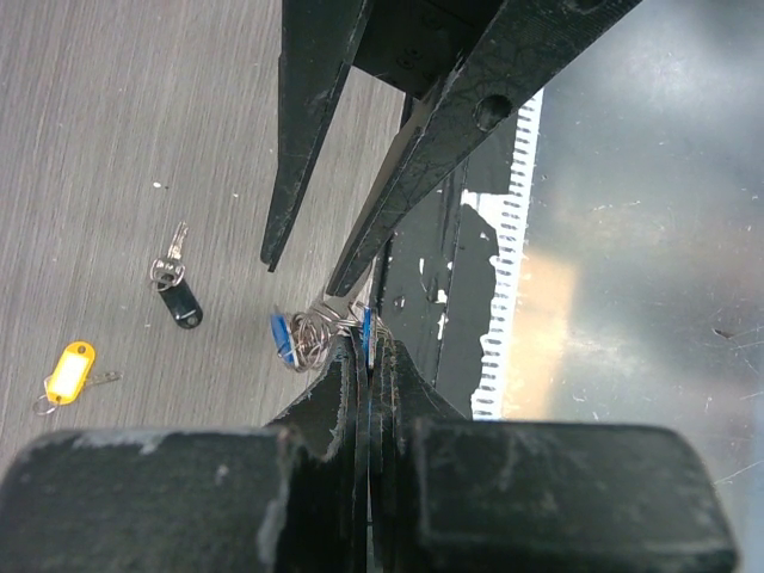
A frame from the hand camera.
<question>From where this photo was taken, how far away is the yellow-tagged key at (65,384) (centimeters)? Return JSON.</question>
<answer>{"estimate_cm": 35.2}</answer>
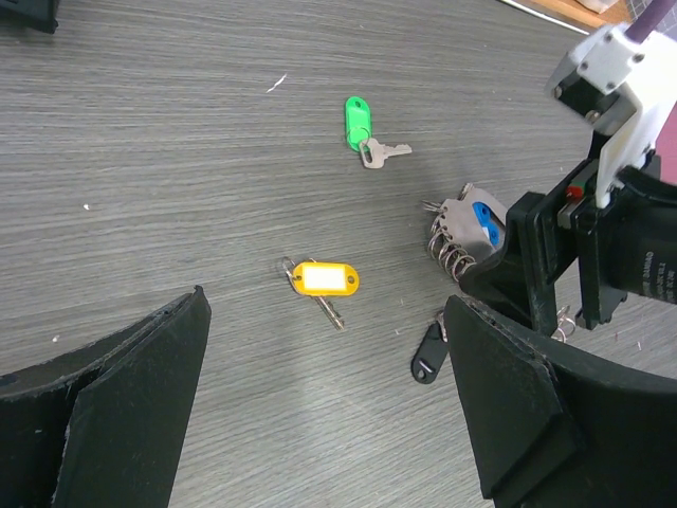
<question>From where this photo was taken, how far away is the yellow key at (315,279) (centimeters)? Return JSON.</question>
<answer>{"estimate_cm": 27.0}</answer>
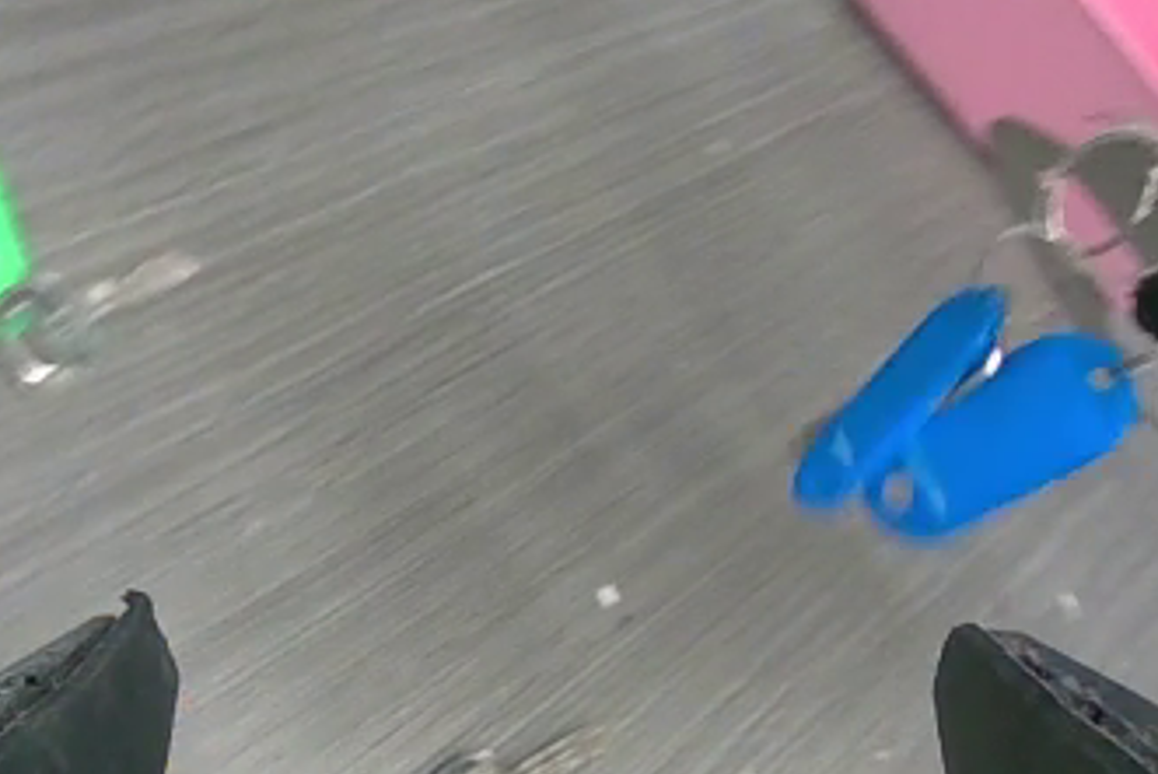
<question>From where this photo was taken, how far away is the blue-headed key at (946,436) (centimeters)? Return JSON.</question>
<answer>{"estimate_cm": 22.8}</answer>
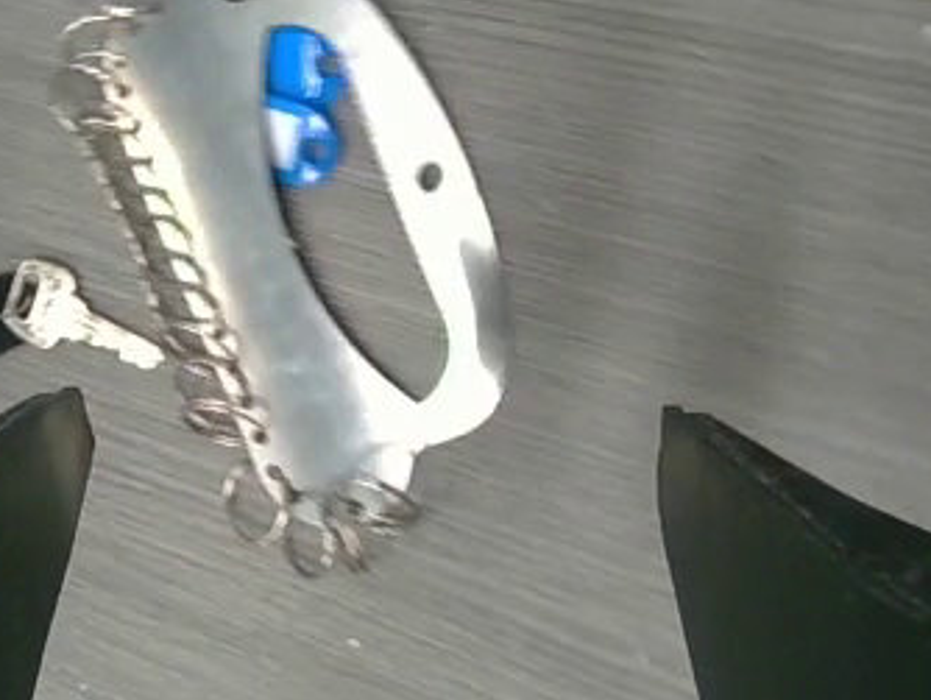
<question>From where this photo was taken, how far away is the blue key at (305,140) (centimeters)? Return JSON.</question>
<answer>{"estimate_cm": 28.4}</answer>
